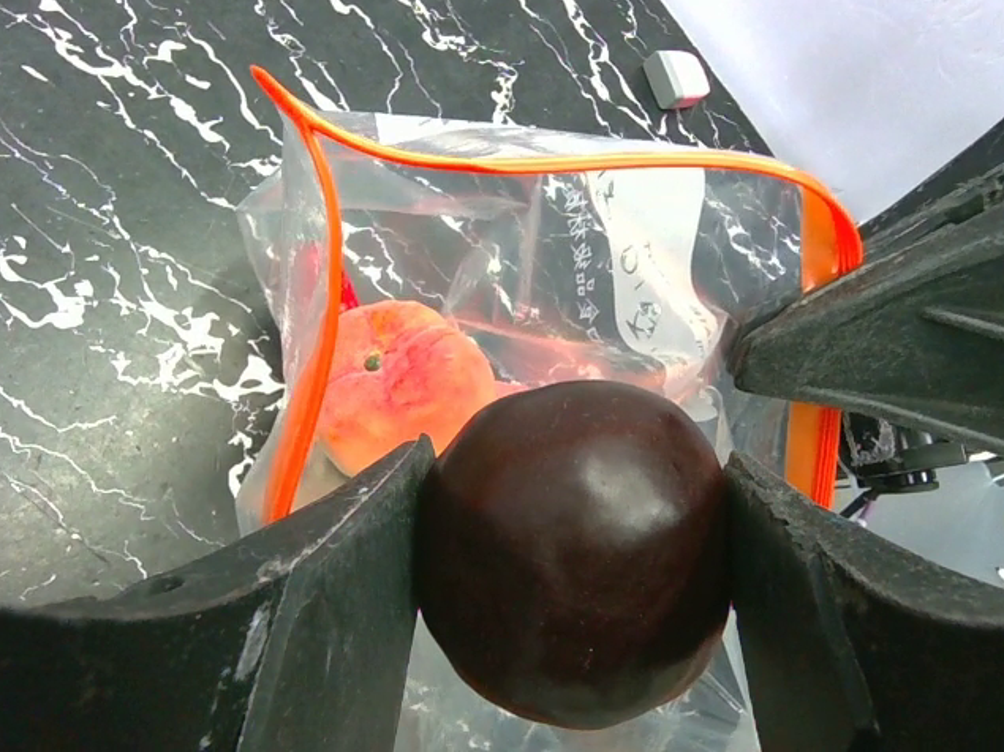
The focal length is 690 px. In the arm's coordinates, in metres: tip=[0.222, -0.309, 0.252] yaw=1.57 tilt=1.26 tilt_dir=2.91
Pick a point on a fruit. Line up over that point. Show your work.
Fruit: pixel (571, 514)
Going straight down, the gripper lands at: (576, 465)
Error right in the picture ≈ -0.022 m
Error up in the picture ≈ -0.014 m
Picture right, in the arm's axes = (cos(yaw), sin(yaw)) = (cos(1.57), sin(1.57)) = (0.001, 1.000)
Picture up, in the arm's axes = (-sin(yaw), cos(yaw)) = (-1.000, 0.001)
Move = error right · picture right + error up · picture up = -0.022 · (0.001, 1.000) + (-0.014) · (-1.000, 0.001) = (0.014, -0.022) m
Target = tip + move = (0.222, -0.309) + (0.014, -0.022) = (0.236, -0.331) m
Length of the move = √(0.014² + (-0.022)²) = 0.026 m
Lined up before the move (within 0.02 m)? 0.026 ≥ 0.02, so no
